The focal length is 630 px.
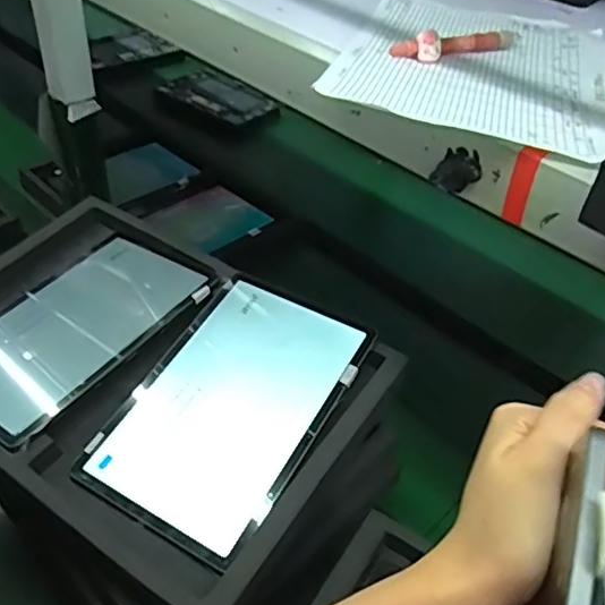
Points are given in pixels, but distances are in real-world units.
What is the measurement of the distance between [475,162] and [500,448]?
23.0 centimetres

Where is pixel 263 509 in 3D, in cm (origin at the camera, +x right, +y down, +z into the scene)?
(-3.1, 16.6, 50.7)

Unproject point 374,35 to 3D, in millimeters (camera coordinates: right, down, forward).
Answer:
(63, -234, 558)

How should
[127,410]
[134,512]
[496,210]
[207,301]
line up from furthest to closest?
[207,301] → [127,410] → [134,512] → [496,210]

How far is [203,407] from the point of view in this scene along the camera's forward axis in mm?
570

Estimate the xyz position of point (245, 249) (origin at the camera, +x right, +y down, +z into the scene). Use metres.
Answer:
(-0.099, -0.091, 1.101)

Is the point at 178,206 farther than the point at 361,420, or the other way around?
the point at 178,206

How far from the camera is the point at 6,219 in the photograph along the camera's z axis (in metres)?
1.040

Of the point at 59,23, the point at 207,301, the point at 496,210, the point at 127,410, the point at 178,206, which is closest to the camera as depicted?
the point at 496,210

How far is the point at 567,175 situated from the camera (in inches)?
15.74

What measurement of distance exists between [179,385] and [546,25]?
49.6cm

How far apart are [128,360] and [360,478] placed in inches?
9.66

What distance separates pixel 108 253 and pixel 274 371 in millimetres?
258

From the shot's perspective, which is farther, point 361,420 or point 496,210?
point 361,420

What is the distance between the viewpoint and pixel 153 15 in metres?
0.630

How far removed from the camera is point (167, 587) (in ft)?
1.500

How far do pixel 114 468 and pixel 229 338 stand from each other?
15.7 centimetres

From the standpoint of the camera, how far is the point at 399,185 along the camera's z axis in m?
1.335

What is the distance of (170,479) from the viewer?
0.535 meters

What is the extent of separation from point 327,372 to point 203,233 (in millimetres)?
556

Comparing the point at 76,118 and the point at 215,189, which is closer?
the point at 76,118

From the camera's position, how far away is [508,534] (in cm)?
24.8

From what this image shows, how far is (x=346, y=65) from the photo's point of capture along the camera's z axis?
0.480m
